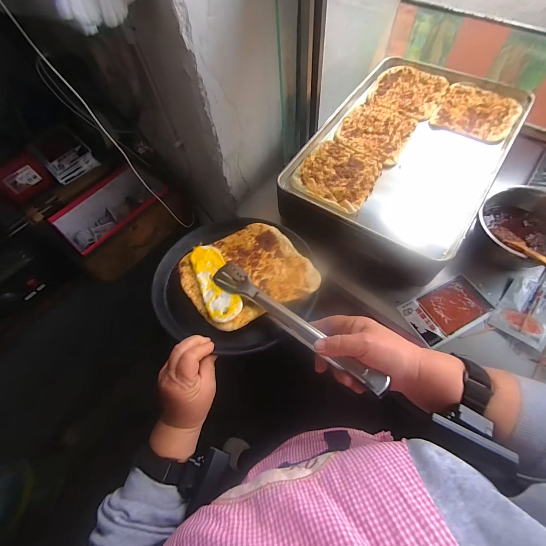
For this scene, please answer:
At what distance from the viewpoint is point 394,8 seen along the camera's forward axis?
81.4 centimetres

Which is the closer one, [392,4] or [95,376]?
[392,4]

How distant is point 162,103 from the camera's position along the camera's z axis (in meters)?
0.616

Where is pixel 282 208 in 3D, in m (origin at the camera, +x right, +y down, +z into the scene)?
(0.024, -0.164, 0.704)

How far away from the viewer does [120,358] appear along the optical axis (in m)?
1.234

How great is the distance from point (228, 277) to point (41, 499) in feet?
4.203

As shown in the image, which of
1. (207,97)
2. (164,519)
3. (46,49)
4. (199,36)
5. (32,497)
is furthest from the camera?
(32,497)

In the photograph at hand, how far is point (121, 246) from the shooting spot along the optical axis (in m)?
0.759

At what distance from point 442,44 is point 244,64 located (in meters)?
0.667

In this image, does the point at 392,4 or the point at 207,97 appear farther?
the point at 392,4

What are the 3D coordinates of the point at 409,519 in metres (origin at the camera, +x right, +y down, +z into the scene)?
(0.096, 0.173, 0.194)

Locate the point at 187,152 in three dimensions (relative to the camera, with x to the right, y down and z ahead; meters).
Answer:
(-0.226, -0.321, 0.734)

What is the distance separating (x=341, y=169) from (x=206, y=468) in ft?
2.081

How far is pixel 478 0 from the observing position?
710 mm

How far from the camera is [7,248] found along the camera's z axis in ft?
2.126

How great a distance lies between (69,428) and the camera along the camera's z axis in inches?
42.49

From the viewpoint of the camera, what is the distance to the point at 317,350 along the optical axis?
316 mm

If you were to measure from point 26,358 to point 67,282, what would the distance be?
26.9cm

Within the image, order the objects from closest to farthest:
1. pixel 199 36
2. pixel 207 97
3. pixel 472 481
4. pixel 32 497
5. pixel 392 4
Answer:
pixel 472 481, pixel 199 36, pixel 207 97, pixel 392 4, pixel 32 497

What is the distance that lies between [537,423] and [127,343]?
136.7 centimetres

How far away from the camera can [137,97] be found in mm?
600

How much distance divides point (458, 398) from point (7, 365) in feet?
3.579

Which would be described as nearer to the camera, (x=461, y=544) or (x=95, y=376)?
(x=461, y=544)
